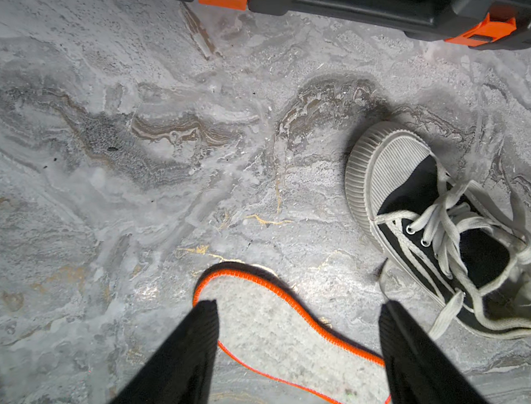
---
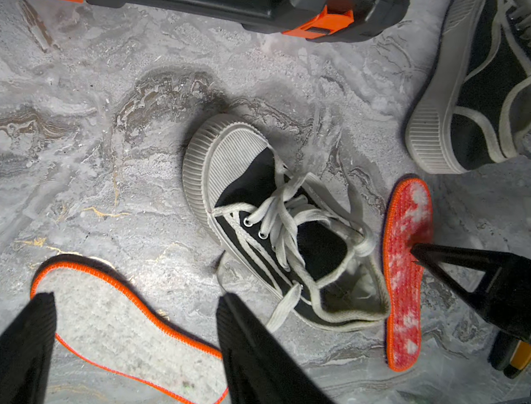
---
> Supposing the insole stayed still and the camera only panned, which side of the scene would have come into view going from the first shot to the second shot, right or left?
right
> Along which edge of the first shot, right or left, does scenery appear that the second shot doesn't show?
left
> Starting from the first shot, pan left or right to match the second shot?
right
